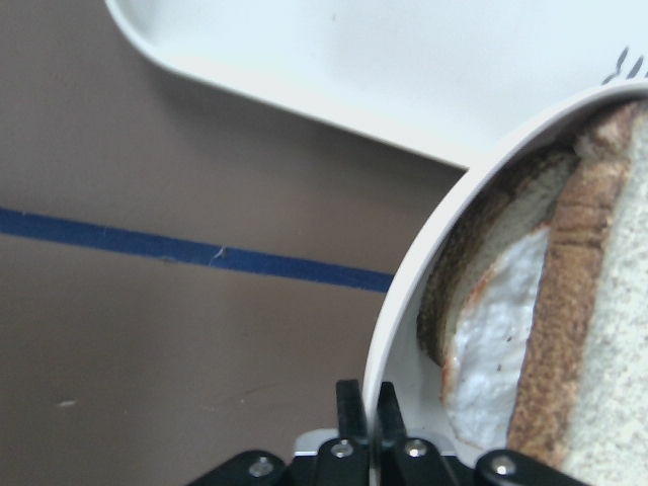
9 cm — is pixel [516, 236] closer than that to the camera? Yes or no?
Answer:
no
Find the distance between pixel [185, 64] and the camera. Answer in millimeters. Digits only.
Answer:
186
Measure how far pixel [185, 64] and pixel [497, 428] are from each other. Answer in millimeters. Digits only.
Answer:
181
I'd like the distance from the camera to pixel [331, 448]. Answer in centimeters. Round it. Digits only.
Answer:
11
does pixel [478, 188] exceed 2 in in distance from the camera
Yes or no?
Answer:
yes
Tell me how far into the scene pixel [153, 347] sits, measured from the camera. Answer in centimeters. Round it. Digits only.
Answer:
21
